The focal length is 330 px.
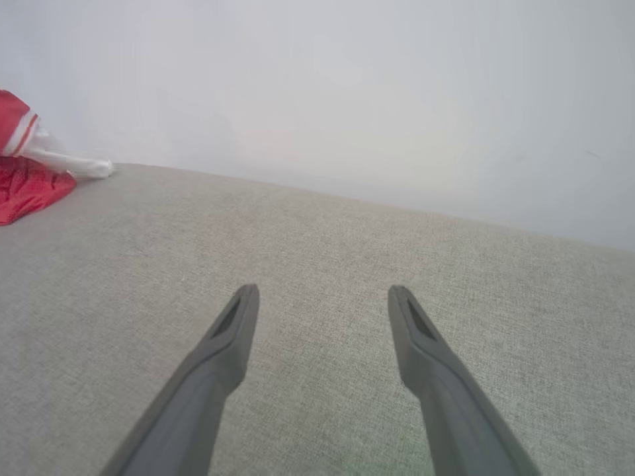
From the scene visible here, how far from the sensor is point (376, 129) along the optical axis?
1.472 feet

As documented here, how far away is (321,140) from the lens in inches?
19.31

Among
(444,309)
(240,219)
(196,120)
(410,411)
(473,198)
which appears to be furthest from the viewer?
(196,120)

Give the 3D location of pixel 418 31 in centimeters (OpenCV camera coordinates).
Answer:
(11.4, -23.4, 36.8)

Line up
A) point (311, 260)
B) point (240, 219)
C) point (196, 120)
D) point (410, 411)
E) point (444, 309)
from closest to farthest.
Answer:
point (410, 411)
point (444, 309)
point (311, 260)
point (240, 219)
point (196, 120)

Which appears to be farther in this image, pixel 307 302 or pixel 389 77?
pixel 389 77

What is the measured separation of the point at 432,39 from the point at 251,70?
25.2 cm

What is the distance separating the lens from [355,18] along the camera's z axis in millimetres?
387

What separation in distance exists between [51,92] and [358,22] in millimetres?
720

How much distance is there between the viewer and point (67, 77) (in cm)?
66.4

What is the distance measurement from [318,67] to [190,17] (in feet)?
0.691

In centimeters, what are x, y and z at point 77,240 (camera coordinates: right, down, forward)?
(-24.3, 0.2, 33.3)

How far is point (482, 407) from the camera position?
0.066 m

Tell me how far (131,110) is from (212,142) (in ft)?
0.640

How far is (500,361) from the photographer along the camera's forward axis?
0.187 m

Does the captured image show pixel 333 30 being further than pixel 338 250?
Yes

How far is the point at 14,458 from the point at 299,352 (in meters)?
0.163

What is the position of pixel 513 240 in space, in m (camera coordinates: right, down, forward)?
(0.167, 0.003, 0.279)

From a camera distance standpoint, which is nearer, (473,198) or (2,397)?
(2,397)

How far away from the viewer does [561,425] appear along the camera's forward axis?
6.20 inches

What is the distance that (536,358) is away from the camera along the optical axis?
187 millimetres

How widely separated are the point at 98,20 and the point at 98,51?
2.24 inches

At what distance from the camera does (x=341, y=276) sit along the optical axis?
253mm
